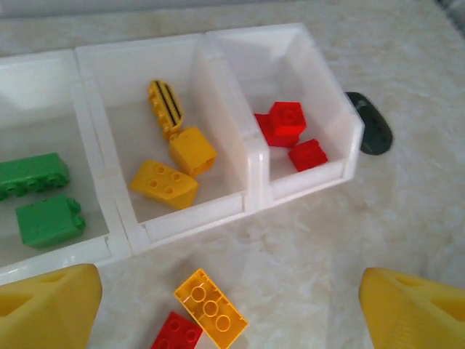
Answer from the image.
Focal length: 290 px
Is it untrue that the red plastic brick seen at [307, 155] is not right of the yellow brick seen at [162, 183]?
yes

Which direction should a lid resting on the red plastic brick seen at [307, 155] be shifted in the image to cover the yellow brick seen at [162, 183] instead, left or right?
left

